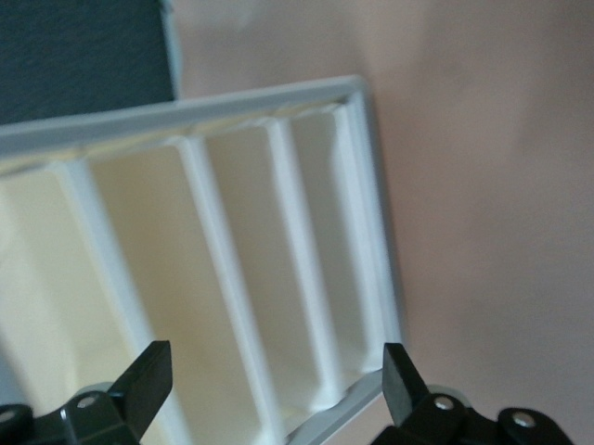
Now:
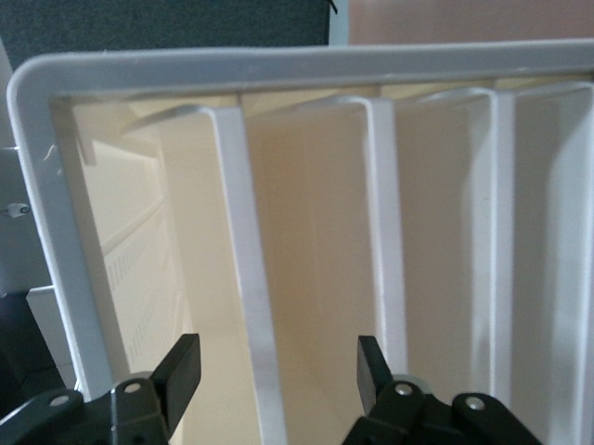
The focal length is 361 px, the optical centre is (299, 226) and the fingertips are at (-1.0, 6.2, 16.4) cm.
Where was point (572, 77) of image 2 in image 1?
[326, 102]
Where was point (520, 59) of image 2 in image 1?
[284, 97]
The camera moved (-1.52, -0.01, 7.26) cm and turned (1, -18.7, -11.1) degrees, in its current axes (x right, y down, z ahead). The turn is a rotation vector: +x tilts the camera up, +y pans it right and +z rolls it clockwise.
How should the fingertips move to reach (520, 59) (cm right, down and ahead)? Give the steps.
In image 1: (284, 97)
Lens distortion: small
Without the rotation = (284, 97) rotated by (-1, 18.7, 11.1) degrees = (430, 109)
Shift in x = 430 - 520 = -90 px
Pixels from centre = 430 - 299 = 131 px
Depth = (focal length · move right - pixels from centre · move ahead) / shift = (361 · (-1.52) - 131 · 7.26) / (-90) = (-548.72 - 951.06) / (-90) = -1499.78 / (-90) = 16.7 cm
Right of the camera = (x - centre x) · depth / focal length = (520 - 299) · 16.7 / 361 = 10.2 cm
Down from the camera = (y - centre y) · depth / focal length = (59 - 226) · 16.7 / 361 = -7.7 cm
From the fingertips = (right, down, depth) - fingertips = (10.2, -7.7, 16.7) - (-1.0, 6.2, 16.4) = (11.2, -13.9, 0.3) cm
Between the fingers? no
